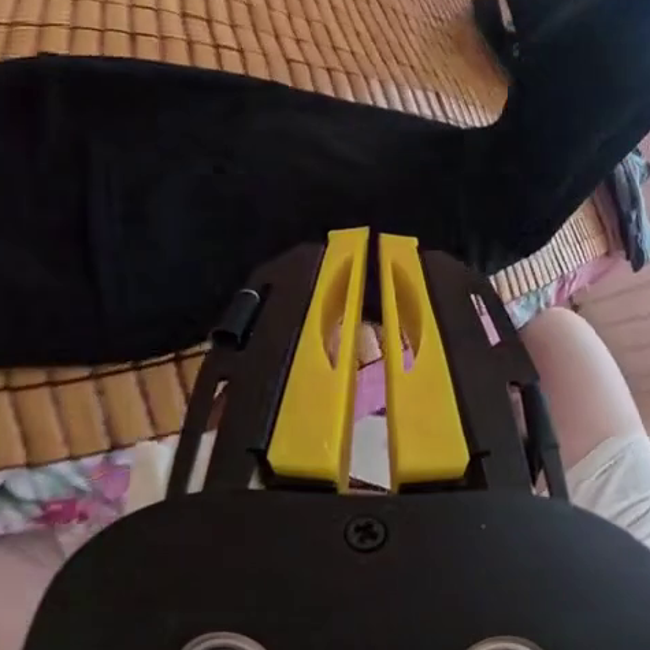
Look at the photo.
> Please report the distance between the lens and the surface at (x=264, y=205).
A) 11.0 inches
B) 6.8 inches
A) 11.0 inches
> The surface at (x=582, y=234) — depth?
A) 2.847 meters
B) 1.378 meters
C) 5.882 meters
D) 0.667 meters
D) 0.667 meters
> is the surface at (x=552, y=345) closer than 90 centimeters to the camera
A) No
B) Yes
B) Yes
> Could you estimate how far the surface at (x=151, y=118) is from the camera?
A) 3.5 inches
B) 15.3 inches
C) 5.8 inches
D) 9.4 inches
D) 9.4 inches
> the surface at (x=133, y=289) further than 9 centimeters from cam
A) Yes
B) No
A) Yes
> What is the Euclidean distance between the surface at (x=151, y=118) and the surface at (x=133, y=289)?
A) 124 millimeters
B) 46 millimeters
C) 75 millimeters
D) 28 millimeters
A) 124 millimeters
